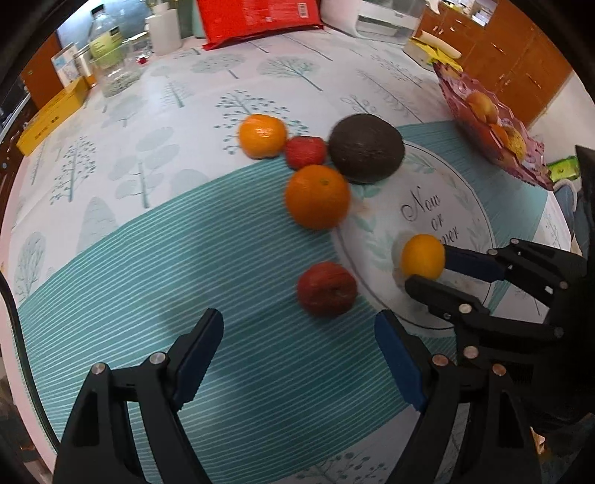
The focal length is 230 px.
(1) I need the dark avocado at the mandarin. Do I move it left or right in the picture?
Solution: left
(2) From the red apple seen at (326, 293), in which camera directions and by how much does the small red fruit seen at (305, 151) lie? Left/right, up/down, forward/back please. In centimeters, please.
Solution: left: 1.0 cm / up: 9.8 cm / forward: 3.2 cm
(3) If you start at the red apple and move toward the mandarin in the picture, do you go down or up?
Solution: up
